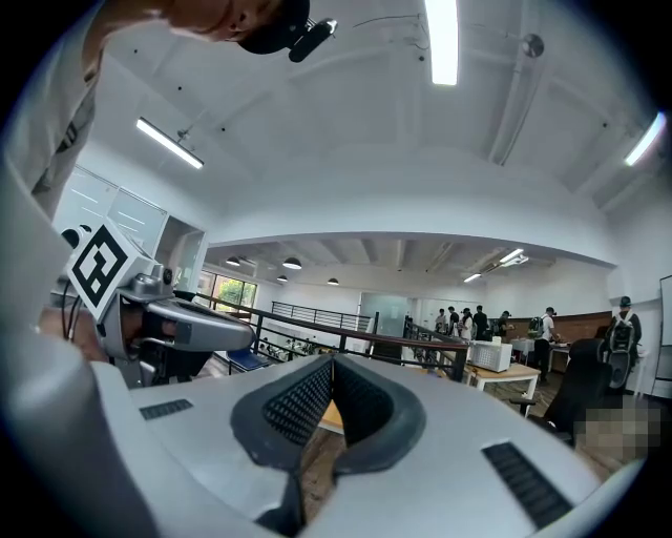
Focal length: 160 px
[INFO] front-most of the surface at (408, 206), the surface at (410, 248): the surface at (408, 206)
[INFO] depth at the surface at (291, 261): 12.9 feet
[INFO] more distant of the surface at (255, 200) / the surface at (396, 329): the surface at (396, 329)
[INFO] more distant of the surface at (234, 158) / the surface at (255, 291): the surface at (255, 291)
